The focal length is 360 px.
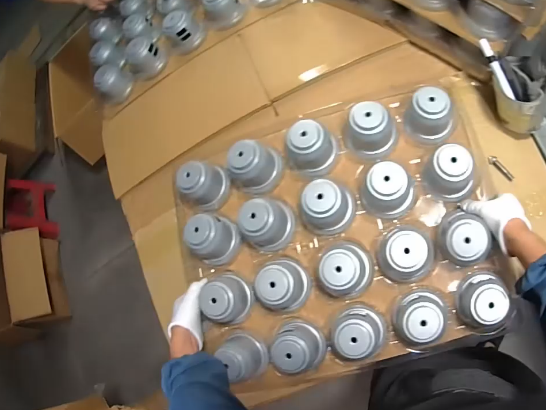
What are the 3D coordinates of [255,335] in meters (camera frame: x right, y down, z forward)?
(-0.034, 0.227, 0.594)

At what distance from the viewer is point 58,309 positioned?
1635 millimetres

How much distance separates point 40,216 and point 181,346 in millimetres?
1823

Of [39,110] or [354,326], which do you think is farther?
[39,110]

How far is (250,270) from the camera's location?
62.0 centimetres

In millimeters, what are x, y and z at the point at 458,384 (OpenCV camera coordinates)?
(255, 246, 397)

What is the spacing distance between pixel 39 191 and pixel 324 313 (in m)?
1.96

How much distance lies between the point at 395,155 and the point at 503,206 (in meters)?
0.20

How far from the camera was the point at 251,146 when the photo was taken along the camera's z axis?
577 millimetres

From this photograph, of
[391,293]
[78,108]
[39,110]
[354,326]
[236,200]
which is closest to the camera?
[354,326]

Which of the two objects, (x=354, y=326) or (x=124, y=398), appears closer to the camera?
(x=354, y=326)

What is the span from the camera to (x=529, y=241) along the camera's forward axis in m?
0.37

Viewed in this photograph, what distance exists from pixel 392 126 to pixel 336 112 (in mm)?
107

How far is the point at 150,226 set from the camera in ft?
2.29

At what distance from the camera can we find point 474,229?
44.4 cm

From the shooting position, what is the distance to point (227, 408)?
1.294 ft

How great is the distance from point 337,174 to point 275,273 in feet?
0.66

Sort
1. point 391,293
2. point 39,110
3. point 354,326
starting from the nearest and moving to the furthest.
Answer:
point 354,326, point 391,293, point 39,110

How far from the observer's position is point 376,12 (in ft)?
1.98

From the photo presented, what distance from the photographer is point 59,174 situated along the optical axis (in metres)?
1.92

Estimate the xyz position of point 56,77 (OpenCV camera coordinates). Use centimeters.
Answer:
(-108.8, -65.9, 144.7)

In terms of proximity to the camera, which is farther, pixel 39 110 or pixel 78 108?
pixel 39 110

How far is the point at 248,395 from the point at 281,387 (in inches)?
2.78
